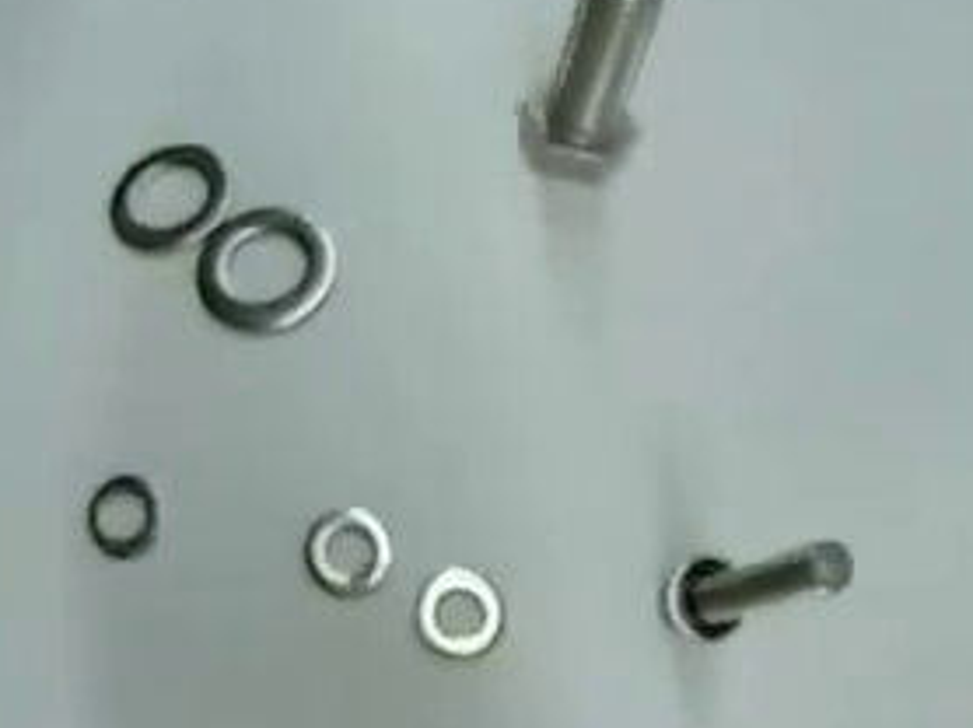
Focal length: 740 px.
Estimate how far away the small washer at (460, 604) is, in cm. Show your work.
Actual span ≈ 1.9 cm
Edges: (460, 568), (460, 656)
Apparent span = 656 - 568 = 88 px
Distance from the camera = focal length * actual span / apparent span = 740 * 1.9 / 88 = 16.0 cm
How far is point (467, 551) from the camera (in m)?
0.16
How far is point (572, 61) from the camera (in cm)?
16.1
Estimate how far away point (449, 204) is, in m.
0.18
